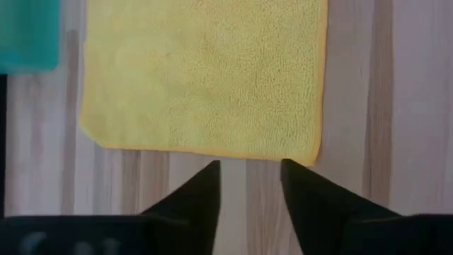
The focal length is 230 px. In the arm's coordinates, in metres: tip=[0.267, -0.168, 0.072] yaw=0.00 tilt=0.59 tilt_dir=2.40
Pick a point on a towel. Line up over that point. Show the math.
Towel: pixel (205, 66)
Going straight down, the gripper lands at: (286, 157)
Gap right in the picture ~ -0.073 m
Gap up in the picture ~ 0.081 m
Picture right, in the arm's axes = (cos(yaw), sin(yaw)) = (cos(0.00), sin(0.00)) = (1.000, 0.000)
Picture up, in the arm's axes = (-sin(yaw), cos(yaw)) = (0.000, 1.000)
Move = gap right * picture right + gap up * picture up = -0.073 * (1.000, 0.000) + 0.081 * (0.000, 1.000) = (-0.073, 0.081) m
Goal = tip + move = (0.267, -0.168) + (-0.073, 0.081) = (0.194, -0.087) m
Distance to move = sqrt((-0.073)**2 + 0.081**2) = 0.109 m
Lined up to begin with (within 0.02 m)? 0.109 >= 0.02, so no
